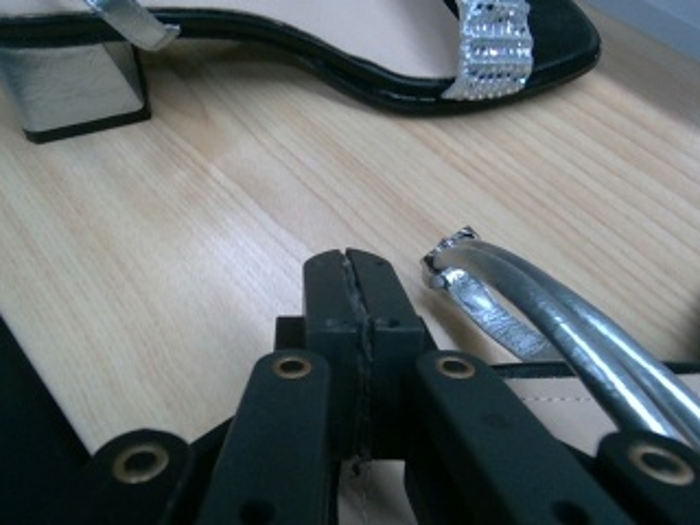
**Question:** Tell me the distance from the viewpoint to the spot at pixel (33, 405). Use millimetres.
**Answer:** It's 180 millimetres away.

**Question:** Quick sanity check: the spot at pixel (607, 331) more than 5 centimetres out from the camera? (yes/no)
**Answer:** Yes

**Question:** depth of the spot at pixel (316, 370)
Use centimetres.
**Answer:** 7.0 centimetres, roughly.

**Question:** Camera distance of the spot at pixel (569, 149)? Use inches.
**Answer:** About 7.8 inches from the camera.

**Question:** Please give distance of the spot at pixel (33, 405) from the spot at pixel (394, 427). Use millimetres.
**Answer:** Best guess: 171 millimetres.

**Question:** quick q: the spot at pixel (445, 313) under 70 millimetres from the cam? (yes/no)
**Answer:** No

